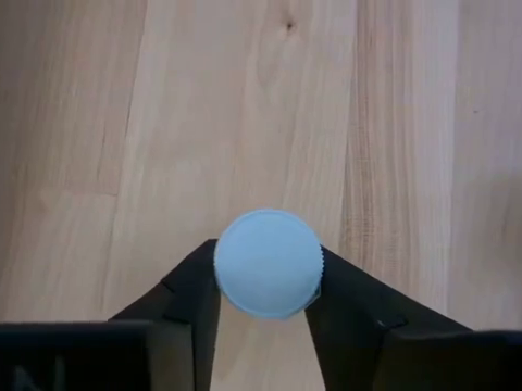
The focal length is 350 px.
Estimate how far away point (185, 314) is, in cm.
6.3
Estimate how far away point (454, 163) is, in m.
0.15
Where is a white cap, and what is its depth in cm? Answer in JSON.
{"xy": [268, 264], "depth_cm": 8.7}
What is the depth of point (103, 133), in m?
0.15
